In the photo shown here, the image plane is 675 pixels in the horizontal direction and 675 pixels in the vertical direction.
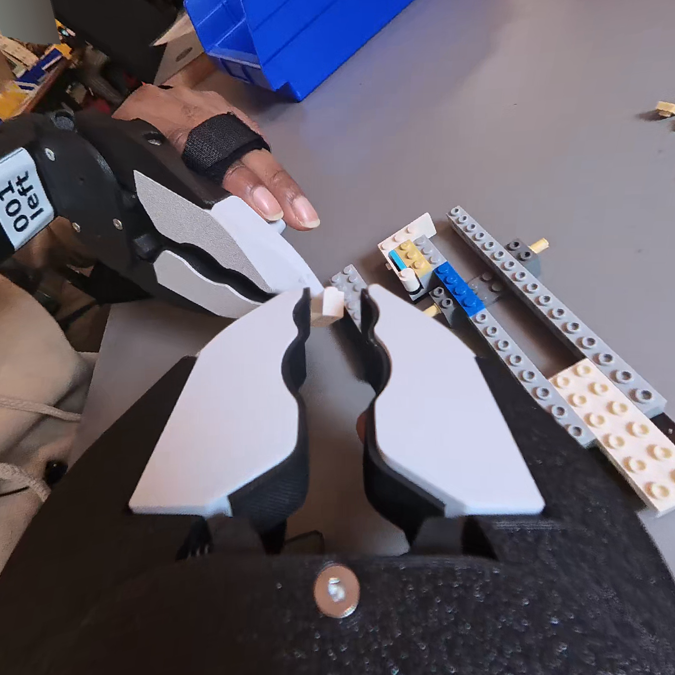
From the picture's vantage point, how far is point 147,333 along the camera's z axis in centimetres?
31.2

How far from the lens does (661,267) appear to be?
0.157 meters

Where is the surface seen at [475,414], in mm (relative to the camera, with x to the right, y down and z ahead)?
(28, 15, 80)

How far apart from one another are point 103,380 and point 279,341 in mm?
270

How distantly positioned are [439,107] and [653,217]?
0.173 m

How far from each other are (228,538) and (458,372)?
5.8cm

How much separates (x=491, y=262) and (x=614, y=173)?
0.254 feet

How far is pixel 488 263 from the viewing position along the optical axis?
189mm

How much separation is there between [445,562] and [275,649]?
23mm

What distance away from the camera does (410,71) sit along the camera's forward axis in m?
0.323

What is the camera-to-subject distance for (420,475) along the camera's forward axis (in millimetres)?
69

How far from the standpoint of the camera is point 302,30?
13.77 inches

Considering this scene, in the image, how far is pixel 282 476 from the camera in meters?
0.071

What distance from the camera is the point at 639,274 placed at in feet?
0.524

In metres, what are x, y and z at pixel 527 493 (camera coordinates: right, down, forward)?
(0.032, 0.026, 0.066)

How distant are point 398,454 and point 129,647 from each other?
46mm

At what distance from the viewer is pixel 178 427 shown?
77 millimetres

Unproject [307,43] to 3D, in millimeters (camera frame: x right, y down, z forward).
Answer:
(-28, -283, 360)
